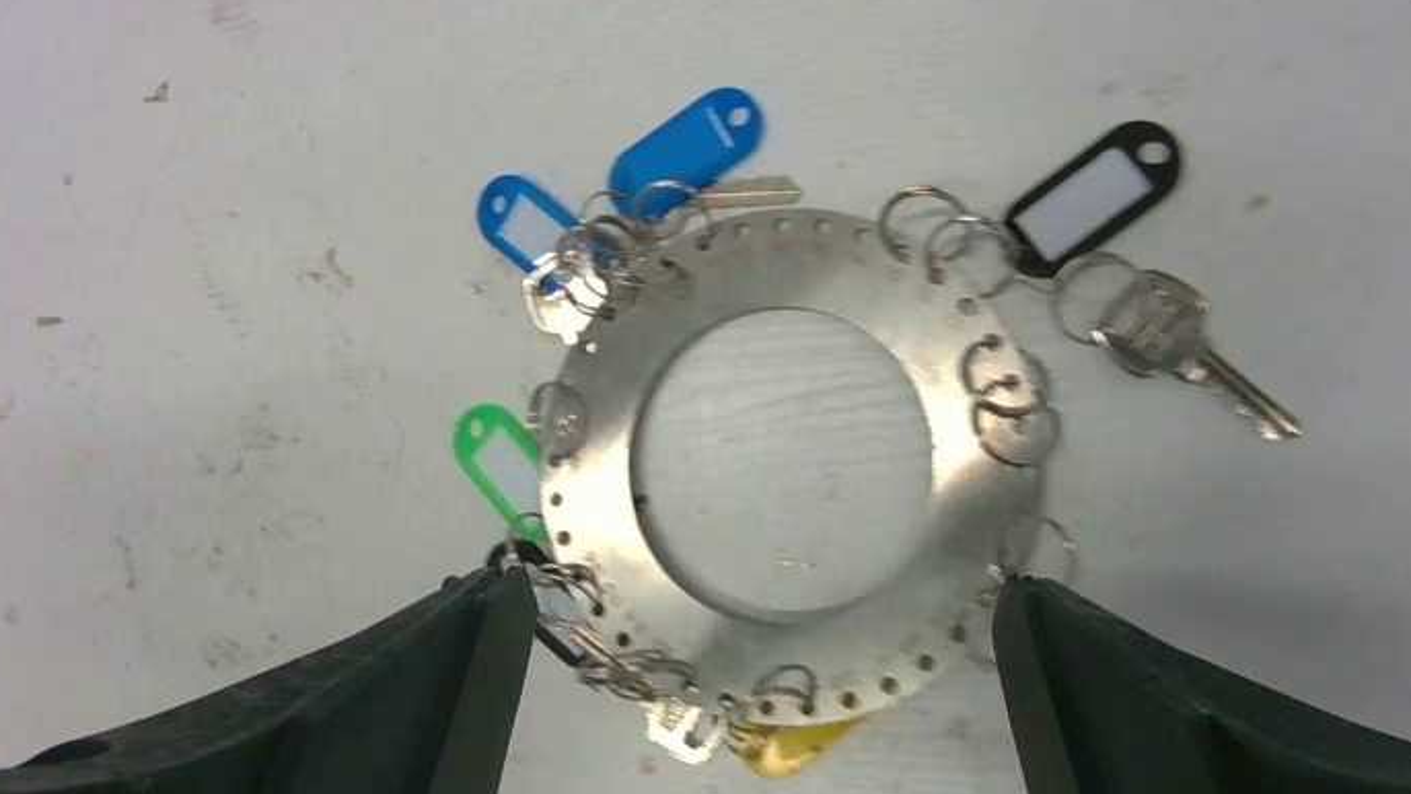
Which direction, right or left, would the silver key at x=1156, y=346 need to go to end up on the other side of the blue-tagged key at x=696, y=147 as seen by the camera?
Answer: Left
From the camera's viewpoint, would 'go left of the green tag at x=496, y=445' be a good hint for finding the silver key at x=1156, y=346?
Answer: No
